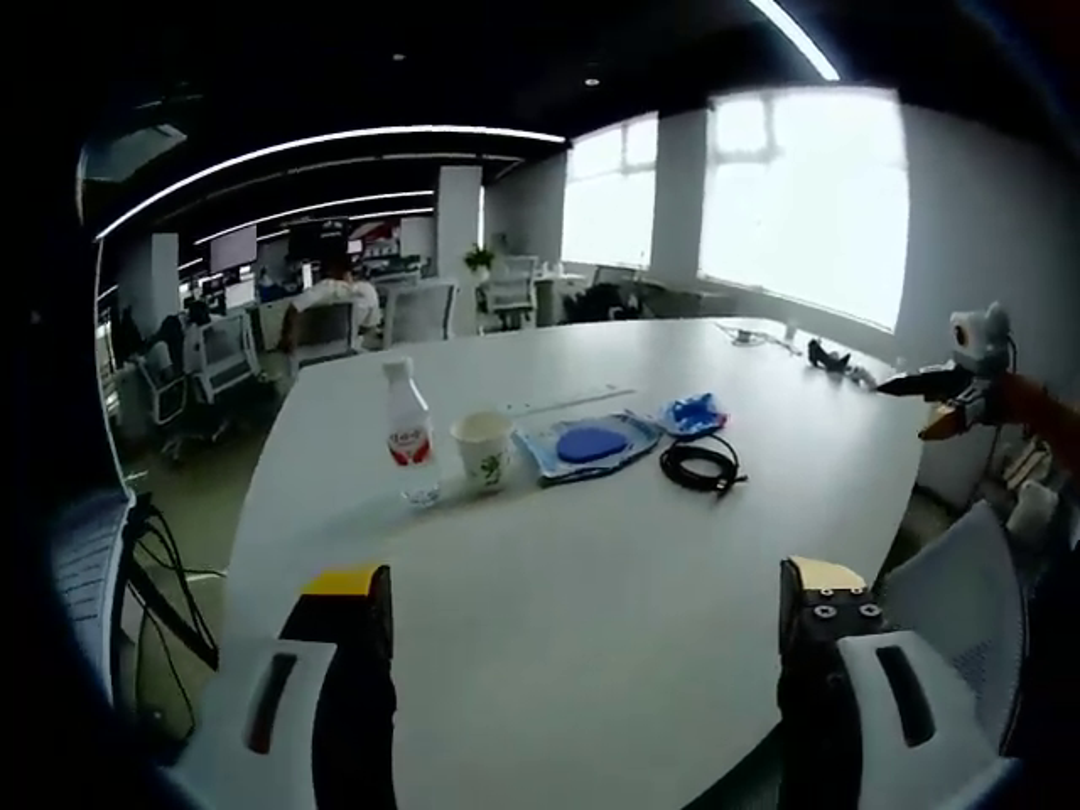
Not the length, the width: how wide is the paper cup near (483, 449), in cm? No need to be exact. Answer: Approx. 6 centimeters.
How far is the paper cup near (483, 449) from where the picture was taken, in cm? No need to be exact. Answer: Approx. 39 centimeters.
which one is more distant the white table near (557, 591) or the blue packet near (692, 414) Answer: The blue packet.
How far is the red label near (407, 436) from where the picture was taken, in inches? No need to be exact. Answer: Approx. 14 inches.
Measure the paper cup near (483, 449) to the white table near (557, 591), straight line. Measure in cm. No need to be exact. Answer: Approx. 17 centimeters.
